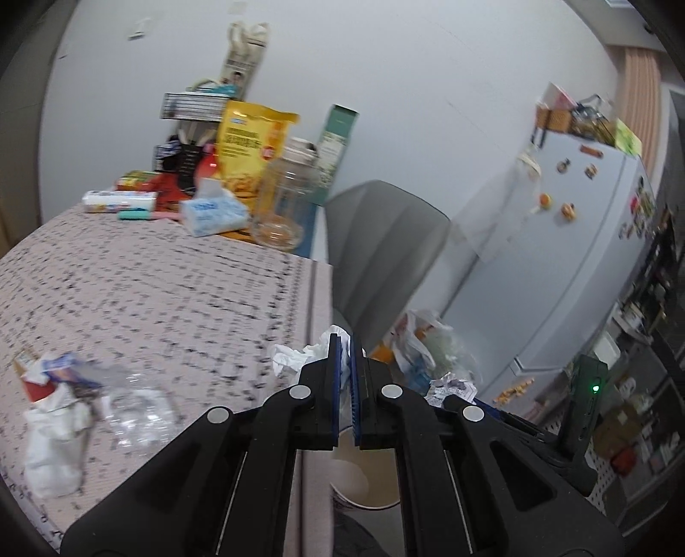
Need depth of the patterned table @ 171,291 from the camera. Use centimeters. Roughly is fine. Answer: 33 cm
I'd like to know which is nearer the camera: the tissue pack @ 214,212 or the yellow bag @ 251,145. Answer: the tissue pack
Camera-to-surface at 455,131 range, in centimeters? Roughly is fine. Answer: 84 cm
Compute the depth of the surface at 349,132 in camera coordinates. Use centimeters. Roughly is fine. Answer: 78 cm
